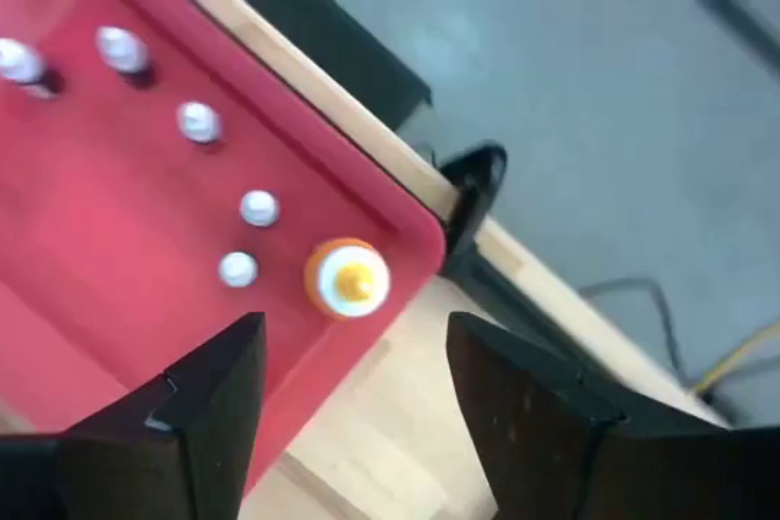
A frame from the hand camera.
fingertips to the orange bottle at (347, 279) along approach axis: 2.7 inches
